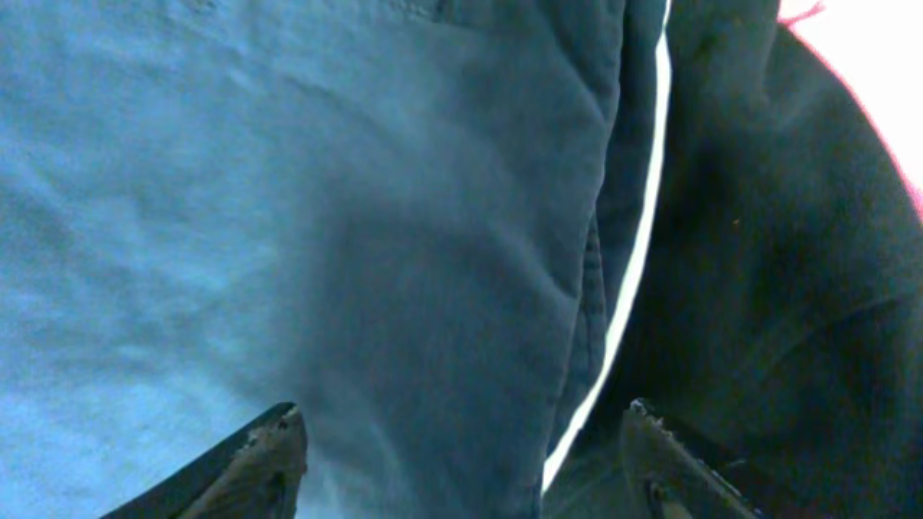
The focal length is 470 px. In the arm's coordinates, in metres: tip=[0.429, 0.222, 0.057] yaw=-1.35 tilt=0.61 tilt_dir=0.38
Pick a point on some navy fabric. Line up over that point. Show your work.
Navy fabric: pixel (303, 170)
Going straight down, the gripper lands at: (470, 410)
Offset right in the picture ≈ -0.047 m
Offset up in the picture ≈ 0.062 m
Picture right, in the arm's axes = (cos(yaw), sin(yaw)) = (cos(-1.35), sin(-1.35)) = (0.219, -0.976)
Picture up, in the arm's axes = (-sin(yaw), cos(yaw)) = (0.976, 0.219)
Move = offset right × picture right + offset up × picture up = -0.047 × (0.219, -0.976) + 0.062 × (0.976, 0.219) = (0.050, 0.059) m
Goal = tip + move = (0.429, 0.222) + (0.050, 0.059) = (0.479, 0.281) m
Distance to move = √(0.050² + 0.059²) = 0.077 m
Lined up before the move (within 0.02 m)? 0.077 ≥ 0.02, so no
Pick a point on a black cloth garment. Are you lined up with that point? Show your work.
Black cloth garment: pixel (770, 346)
Going straight down, the gripper lands at: (470, 410)
Offset right in the picture ≈ 0.084 m
Offset up in the picture ≈ 0.015 m
Picture right, in the arm's axes = (cos(yaw), sin(yaw)) = (cos(-1.35), sin(-1.35)) = (0.219, -0.976)
Picture up, in the arm's axes = (-sin(yaw), cos(yaw)) = (0.976, 0.219)
Move = offset right × picture right + offset up × picture up = 0.084 × (0.219, -0.976) + 0.015 × (0.976, 0.219) = (0.033, -0.079) m
Goal = tip + move = (0.429, 0.222) + (0.033, -0.079) = (0.462, 0.143) m
Distance to move = √(0.033² + (-0.079)²) = 0.086 m
Lined up (within 0.02 m)? 0.086 ≥ 0.02, so no
